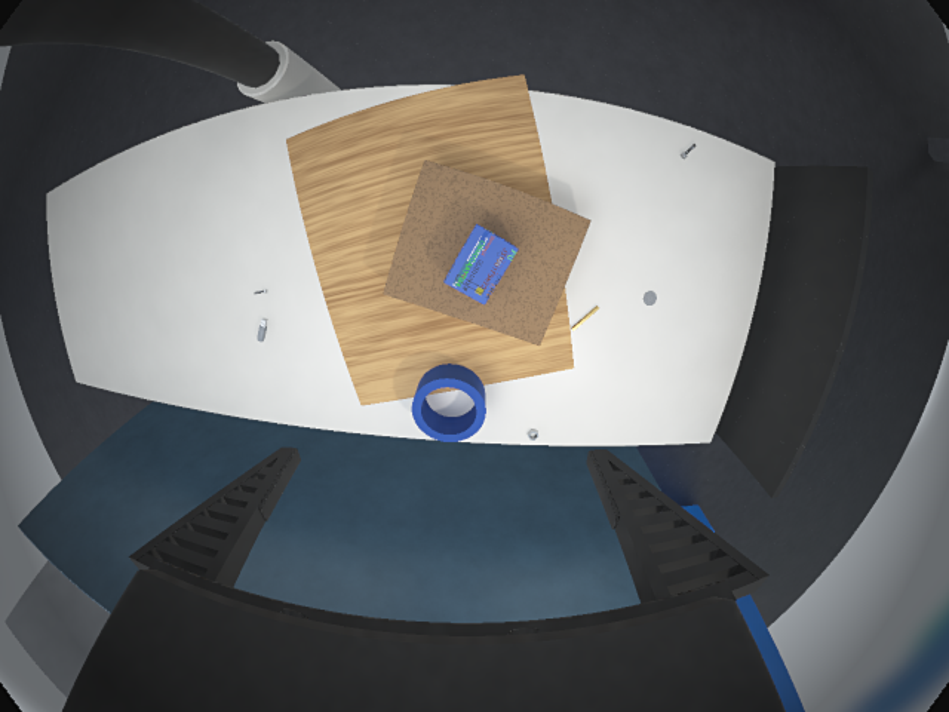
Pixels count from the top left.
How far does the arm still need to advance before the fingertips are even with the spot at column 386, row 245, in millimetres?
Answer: That'd be 384mm.
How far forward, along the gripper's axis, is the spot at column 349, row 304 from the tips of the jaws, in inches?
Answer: 15.1in from the fingertips.
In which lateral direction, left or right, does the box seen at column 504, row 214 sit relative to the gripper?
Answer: Looks like right.
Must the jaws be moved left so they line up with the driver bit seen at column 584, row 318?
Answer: No.
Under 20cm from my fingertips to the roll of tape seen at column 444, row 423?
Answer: No.
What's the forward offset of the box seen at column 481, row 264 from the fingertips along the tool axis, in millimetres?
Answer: Roughly 291mm ahead of the tips.
